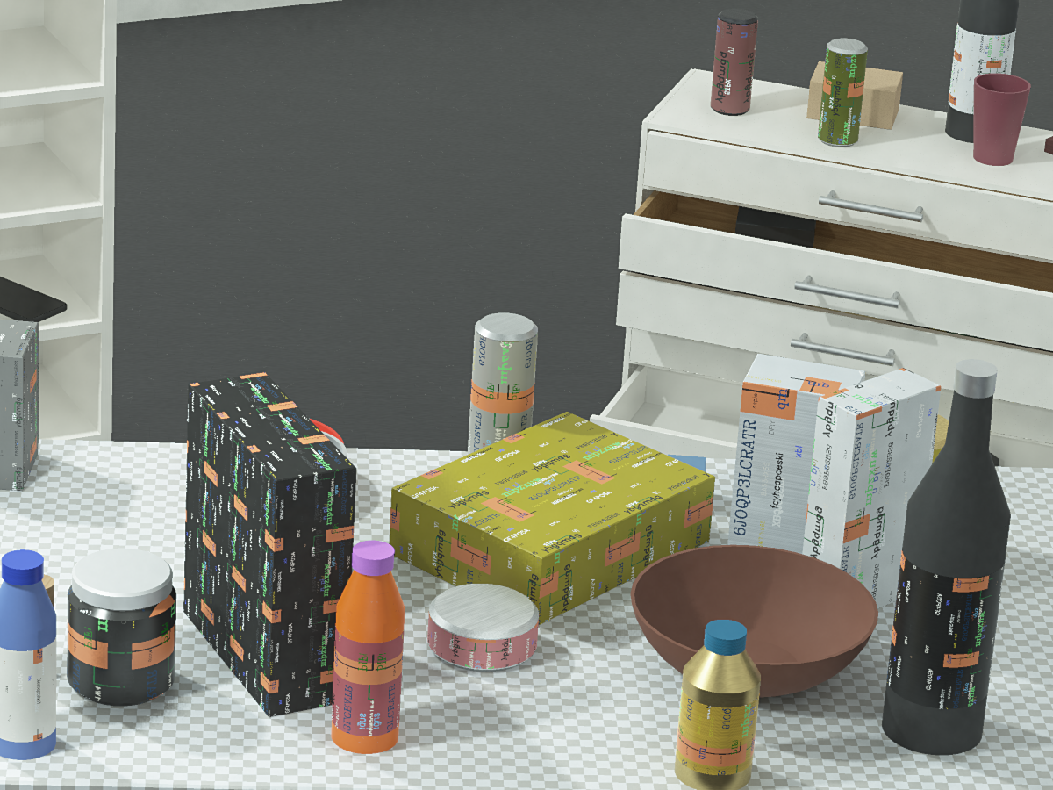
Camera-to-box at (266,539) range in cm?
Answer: 265 cm
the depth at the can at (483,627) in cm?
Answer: 277 cm
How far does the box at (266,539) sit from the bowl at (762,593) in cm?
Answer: 44 cm
